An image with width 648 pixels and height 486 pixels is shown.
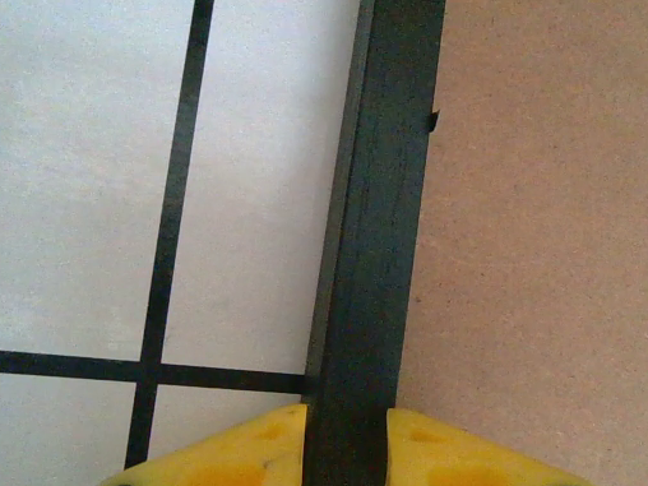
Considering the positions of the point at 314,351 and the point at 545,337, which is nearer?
the point at 314,351

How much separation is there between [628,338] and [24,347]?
134 mm

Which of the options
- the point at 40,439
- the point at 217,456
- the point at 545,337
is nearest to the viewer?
the point at 217,456

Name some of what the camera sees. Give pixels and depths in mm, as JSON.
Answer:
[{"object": "black rail", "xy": [383, 197], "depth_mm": 95}]

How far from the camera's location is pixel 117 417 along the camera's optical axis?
0.096 m

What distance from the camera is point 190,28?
107 mm

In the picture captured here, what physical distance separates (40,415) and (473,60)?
12.0 cm

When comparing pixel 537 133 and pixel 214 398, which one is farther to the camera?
pixel 537 133

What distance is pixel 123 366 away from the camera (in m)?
0.097

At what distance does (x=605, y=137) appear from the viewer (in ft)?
0.417

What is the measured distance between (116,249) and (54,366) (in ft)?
0.080

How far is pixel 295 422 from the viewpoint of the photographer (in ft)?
0.274

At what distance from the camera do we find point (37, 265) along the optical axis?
0.096 meters

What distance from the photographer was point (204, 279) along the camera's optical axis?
0.102 meters

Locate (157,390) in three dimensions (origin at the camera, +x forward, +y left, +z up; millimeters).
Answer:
(98, 32, -29)

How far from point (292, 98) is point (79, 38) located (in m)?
0.044

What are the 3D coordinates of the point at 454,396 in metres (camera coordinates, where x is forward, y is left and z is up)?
(0.109, -0.029, -0.034)

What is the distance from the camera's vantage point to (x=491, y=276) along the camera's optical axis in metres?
0.116
